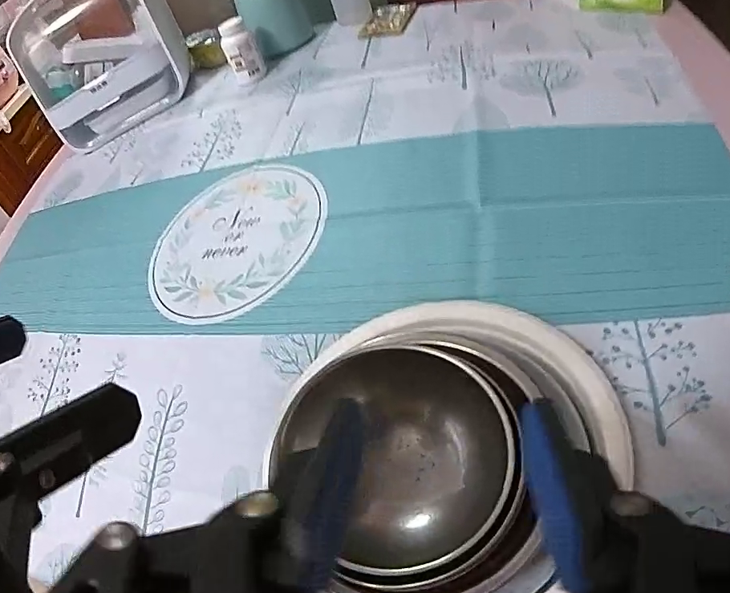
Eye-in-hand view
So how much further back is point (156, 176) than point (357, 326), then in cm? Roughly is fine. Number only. 23
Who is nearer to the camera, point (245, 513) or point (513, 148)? point (245, 513)
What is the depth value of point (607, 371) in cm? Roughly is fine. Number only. 29
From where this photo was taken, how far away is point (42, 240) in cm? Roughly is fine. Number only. 63
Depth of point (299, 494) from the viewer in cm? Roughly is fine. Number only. 9
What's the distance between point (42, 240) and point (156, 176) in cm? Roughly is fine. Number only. 22
